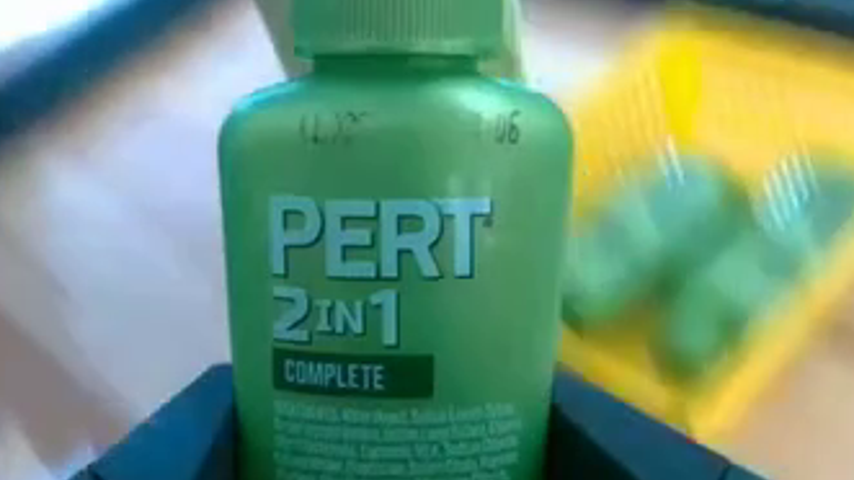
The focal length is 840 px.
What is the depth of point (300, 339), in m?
0.080
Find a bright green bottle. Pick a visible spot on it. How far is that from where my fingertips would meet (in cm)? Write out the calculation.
Where the fingertips would meet: pixel (390, 393), depth ≈ 10.9 cm
Bright green bottle: pixel (393, 158), depth ≈ 7.5 cm
Ahead = object depth - fingertip depth = 7.5 - 10.9 = -3.4 cm
Right of the fingertips ≈ -0.3 cm
Down from the fingertips ≈ -2.7 cm
Distance = √(ahead² + right² + down²) = √((-3.4)² + (-0.3)² + (-2.7)²) = 4.4 cm
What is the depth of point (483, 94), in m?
0.079
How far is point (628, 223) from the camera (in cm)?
30.1
